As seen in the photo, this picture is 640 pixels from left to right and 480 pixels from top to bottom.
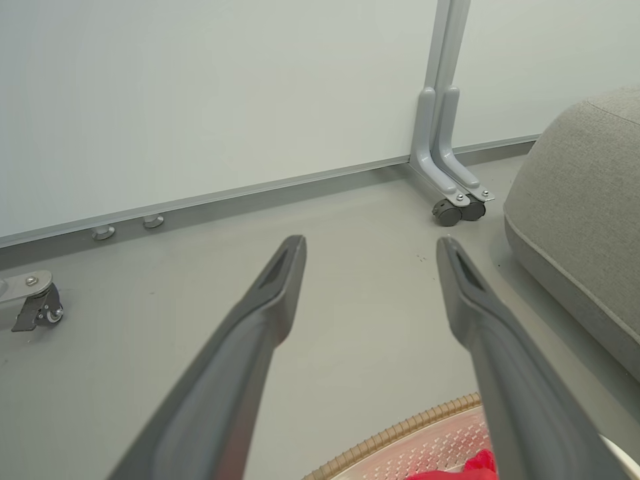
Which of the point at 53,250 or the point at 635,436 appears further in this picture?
the point at 53,250

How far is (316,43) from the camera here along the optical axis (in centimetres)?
54.0

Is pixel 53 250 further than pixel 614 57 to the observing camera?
No

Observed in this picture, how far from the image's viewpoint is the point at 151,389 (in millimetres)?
463

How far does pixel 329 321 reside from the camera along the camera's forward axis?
0.53 metres

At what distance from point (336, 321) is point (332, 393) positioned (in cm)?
11.3

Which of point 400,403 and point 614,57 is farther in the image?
point 614,57

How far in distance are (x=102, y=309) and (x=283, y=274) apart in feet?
1.91

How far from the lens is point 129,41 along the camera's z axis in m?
0.46

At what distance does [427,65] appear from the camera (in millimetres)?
633

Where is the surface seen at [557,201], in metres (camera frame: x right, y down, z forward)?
(0.338, -0.054, 0.419)

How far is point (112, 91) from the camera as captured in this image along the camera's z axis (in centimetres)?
49.2

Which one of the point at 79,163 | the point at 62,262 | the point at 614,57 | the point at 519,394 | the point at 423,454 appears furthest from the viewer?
the point at 614,57

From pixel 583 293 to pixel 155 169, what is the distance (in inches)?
27.55

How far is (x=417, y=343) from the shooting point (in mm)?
493

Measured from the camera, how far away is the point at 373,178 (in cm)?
82.0

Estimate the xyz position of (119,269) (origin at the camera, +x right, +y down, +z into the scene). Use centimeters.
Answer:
(-35.1, 5.2, 61.8)

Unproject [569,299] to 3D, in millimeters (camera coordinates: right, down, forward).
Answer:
(378, 92, 449)

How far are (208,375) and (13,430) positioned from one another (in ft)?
1.81

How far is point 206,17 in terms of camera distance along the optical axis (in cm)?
47.0

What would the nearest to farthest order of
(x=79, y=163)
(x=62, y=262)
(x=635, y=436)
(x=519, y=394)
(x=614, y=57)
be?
(x=519, y=394), (x=635, y=436), (x=79, y=163), (x=62, y=262), (x=614, y=57)

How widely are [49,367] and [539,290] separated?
786 millimetres

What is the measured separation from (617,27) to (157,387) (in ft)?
4.21
